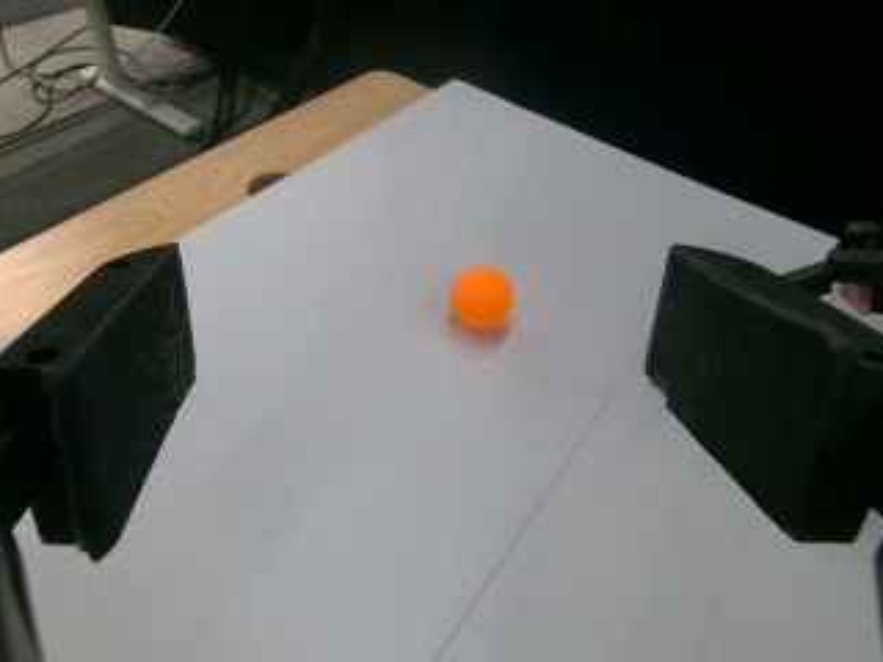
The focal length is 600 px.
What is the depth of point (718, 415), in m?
0.090
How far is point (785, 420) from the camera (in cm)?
7.7
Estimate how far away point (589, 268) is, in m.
0.446
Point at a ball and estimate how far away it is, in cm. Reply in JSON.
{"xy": [481, 296], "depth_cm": 36.7}
